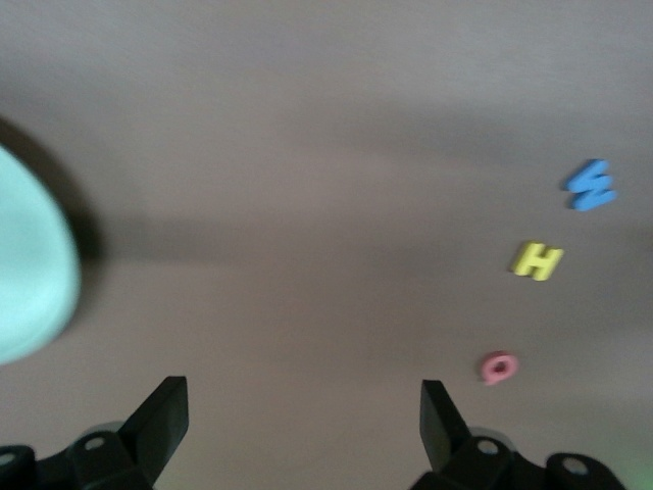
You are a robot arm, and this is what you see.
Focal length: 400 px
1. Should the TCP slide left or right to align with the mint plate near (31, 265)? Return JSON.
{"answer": "left"}
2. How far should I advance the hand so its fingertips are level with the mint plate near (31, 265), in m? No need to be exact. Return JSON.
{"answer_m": 0.13}
